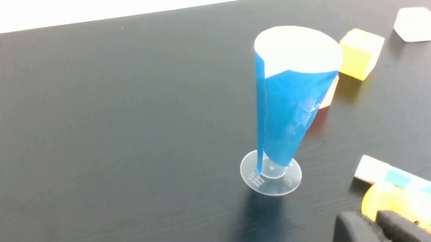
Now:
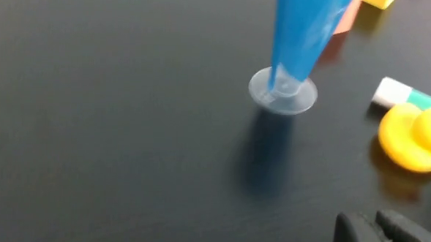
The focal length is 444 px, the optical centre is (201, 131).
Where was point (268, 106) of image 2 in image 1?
[258, 188]
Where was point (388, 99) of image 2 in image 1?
[369, 175]
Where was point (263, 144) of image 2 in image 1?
[254, 228]
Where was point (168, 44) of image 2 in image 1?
[162, 129]
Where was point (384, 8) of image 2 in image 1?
[363, 79]
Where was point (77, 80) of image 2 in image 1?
[78, 172]
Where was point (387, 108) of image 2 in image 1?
[369, 184]
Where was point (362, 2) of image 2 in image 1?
[342, 75]
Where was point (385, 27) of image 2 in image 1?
[365, 97]
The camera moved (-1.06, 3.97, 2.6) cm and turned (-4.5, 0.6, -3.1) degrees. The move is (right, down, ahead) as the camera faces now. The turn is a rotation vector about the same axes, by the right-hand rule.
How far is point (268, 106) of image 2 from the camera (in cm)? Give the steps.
In image 1: (258, 188)
Lens distortion: small
Without the rotation = (258, 188) rotated by (4.5, -0.6, 3.1) degrees = (251, 156)
Disparity in y = 156 − 106 = 50 px
Pixels from centre = 156 − 131 = 25 px
Depth = (focal length × move down − pixels from centre × move ahead) / disparity = (444 × 3.97 − 25 × 2.6) / 50 = (1762.68 − 65) / 50 = 1697.68 / 50 = 34.0 cm
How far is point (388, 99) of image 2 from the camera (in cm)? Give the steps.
In image 1: (369, 175)
Lens distortion: small
Without the rotation = (369, 175) rotated by (4.5, -0.6, 3.1) degrees = (361, 149)
Disparity in y = 149 − 99 = 50 px
Pixels from centre = 149 − 131 = 18 px
Depth = (focal length × move down − pixels from centre × move ahead) / disparity = (444 × 3.97 − 18 × 2.6) / 50 = (1762.68 − 46.8) / 50 = 1715.88 / 50 = 34.3 cm
